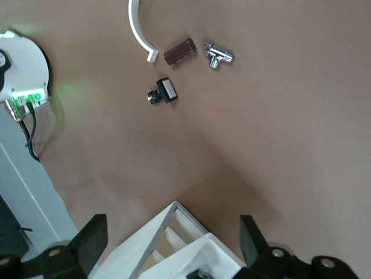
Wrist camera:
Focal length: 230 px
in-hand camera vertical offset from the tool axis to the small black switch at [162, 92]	13.9 cm up
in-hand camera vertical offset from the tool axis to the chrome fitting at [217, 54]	20.3 cm up
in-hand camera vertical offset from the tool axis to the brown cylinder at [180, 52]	21.3 cm up
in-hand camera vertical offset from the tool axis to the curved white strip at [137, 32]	26.1 cm up
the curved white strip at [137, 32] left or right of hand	Left
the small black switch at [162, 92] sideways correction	4.1 cm left
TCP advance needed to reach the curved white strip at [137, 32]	32.0 cm
